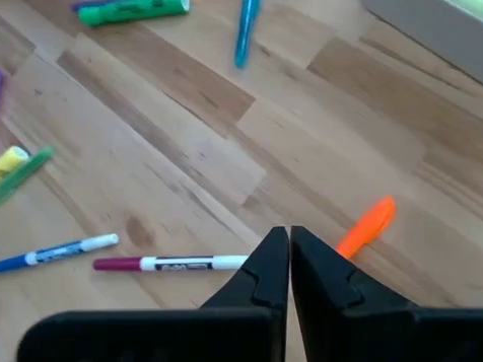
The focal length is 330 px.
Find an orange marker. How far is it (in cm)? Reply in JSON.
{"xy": [367, 225], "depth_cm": 22.7}
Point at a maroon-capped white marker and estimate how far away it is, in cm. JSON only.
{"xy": [173, 265], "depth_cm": 26.2}
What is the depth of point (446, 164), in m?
0.229
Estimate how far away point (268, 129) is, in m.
0.272
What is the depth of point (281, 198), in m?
0.255
